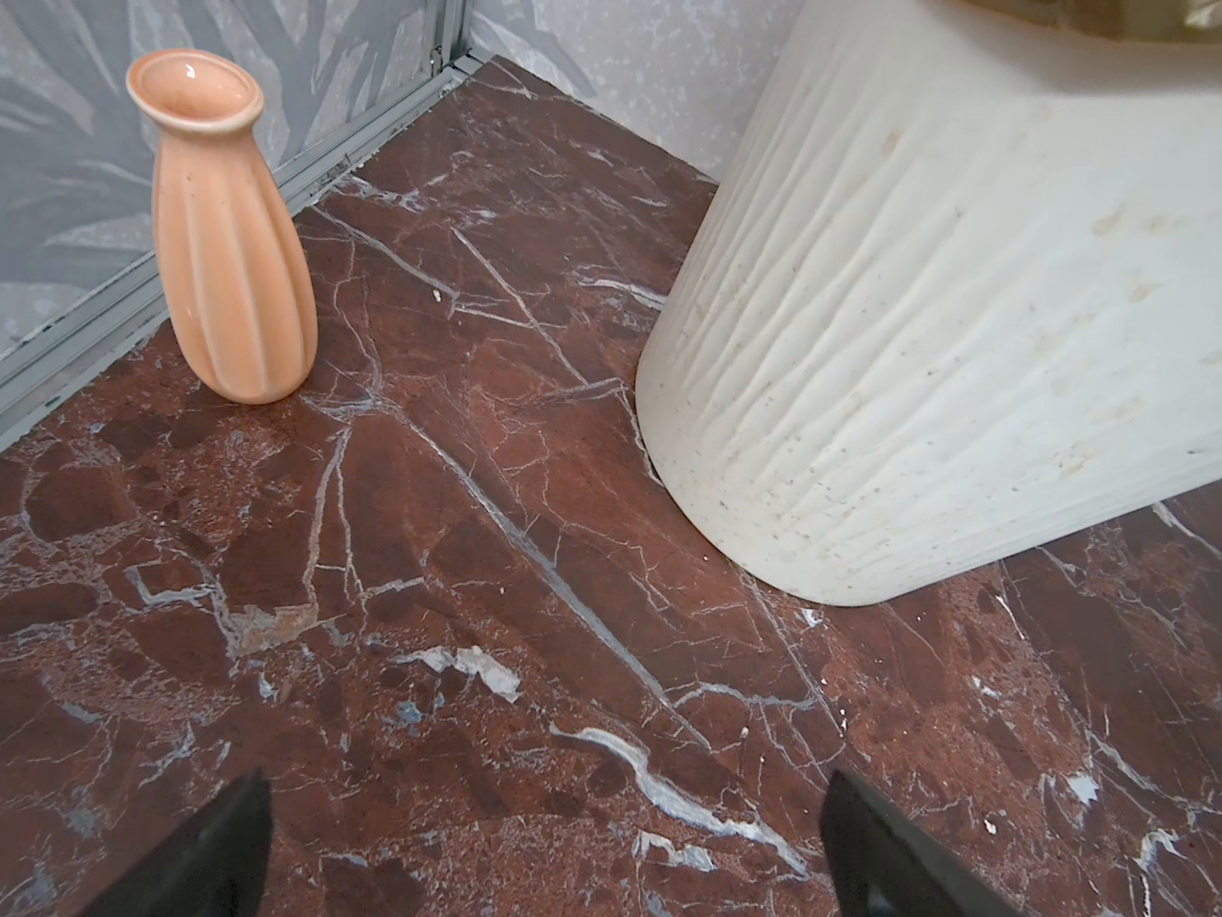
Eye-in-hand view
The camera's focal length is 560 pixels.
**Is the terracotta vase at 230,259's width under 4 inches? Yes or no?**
Yes

